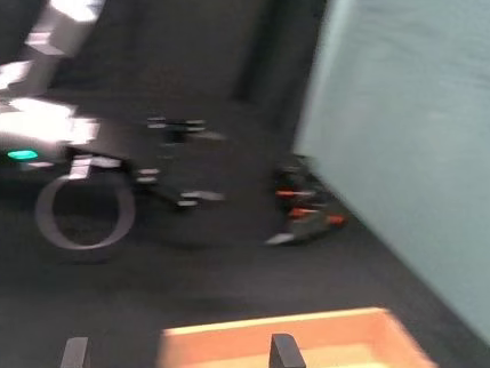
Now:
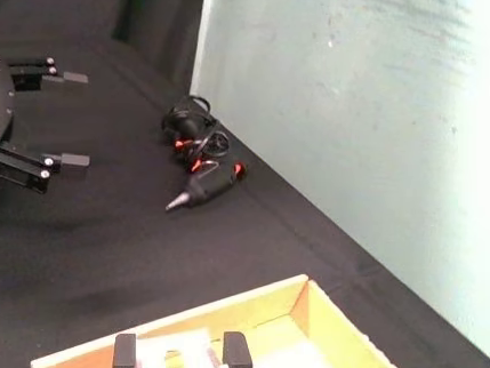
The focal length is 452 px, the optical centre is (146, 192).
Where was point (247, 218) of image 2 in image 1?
[338, 261]
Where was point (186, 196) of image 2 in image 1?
[289, 236]
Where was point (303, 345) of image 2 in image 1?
[376, 366]
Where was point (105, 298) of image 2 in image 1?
[216, 303]
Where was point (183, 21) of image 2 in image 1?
[295, 85]
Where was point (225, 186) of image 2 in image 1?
[322, 232]
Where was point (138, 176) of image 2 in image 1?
[247, 216]
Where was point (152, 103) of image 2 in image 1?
[262, 157]
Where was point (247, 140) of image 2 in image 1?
[349, 197]
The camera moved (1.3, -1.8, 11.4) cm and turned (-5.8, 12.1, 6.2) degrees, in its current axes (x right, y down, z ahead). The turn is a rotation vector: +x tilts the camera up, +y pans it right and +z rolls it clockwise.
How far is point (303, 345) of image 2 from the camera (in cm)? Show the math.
Same point in image 1: (376, 366)
Lens distortion: small
Corrected for the turn = (376, 366) rotated by (5.8, -12.1, -6.2) degrees = (274, 286)
Shift in y = 286 - 345 = -59 px
Pixels from centre = 286 - 192 = 94 px
Depth = (focal length · move down - pixels from centre · move ahead) / shift = (452 · (-1.8) - 94 · 11.4) / (-59) = (-813.6 - 1071.6) / (-59) = -1885.2 / (-59) = 32.0 cm
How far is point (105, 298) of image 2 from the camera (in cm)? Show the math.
Same point in image 1: (216, 303)
Lens distortion: small
Corrected for the turn = (216, 303) rotated by (5.8, -12.1, -6.2) degrees = (128, 252)
Shift in y = 252 - 298 = -46 px
Pixels from centre = 252 - 192 = 60 px
Depth = (focal length · move down - pixels from centre · move ahead) / shift = (452 · (-1.8) - 60 · 11.4) / (-46) = (-813.6 - 684) / (-46) = -1497.6 / (-46) = 32.6 cm
